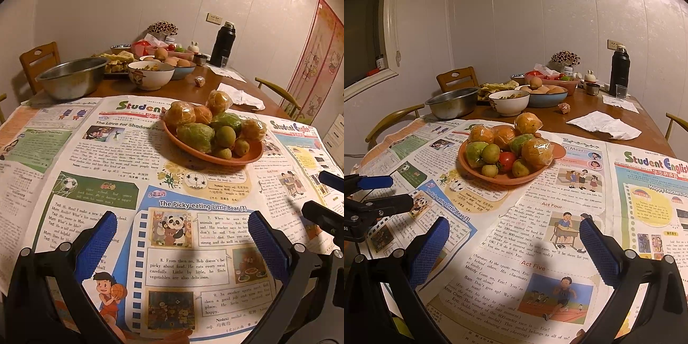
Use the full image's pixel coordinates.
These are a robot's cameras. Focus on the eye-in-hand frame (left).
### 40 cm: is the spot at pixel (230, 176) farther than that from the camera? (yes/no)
No.

